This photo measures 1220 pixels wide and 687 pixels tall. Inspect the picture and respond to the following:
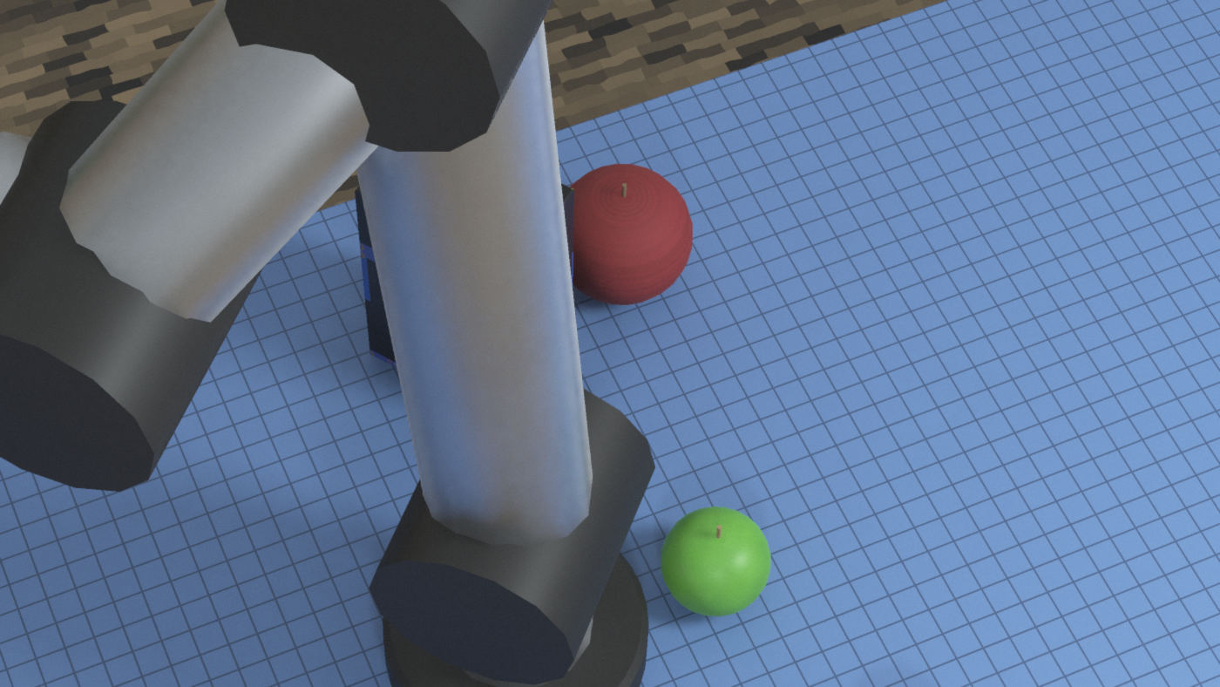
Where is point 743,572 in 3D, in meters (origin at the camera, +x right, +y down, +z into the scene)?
(0.072, 0.122, 1.459)

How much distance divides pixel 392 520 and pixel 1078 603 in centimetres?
38.4

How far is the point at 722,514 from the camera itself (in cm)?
147.3

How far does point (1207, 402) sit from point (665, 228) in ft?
1.09

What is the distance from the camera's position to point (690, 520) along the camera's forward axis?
1.47m

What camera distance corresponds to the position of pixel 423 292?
3.754ft

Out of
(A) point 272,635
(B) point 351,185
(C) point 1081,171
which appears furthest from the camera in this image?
(B) point 351,185

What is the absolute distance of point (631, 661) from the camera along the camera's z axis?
4.732 feet

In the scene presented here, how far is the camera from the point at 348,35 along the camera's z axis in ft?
3.24

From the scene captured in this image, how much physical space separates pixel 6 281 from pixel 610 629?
499 mm

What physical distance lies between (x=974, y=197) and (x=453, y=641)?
48.3 cm

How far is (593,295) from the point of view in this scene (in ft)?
5.18

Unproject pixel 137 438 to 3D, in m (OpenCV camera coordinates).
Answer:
(-0.184, 0.037, 1.064)

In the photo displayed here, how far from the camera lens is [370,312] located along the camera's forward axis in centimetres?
154.7

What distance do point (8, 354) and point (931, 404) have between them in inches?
26.60

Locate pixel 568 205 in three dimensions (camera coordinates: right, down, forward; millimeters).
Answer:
(-22, -74, 1460)

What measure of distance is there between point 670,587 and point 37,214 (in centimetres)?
51.5

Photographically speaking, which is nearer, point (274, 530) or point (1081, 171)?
point (274, 530)

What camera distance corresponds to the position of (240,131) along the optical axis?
1.02m

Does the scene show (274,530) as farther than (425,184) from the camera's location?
Yes

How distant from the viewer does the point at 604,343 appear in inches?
62.77

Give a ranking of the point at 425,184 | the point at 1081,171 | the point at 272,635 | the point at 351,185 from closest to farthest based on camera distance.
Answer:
the point at 425,184 → the point at 272,635 → the point at 1081,171 → the point at 351,185
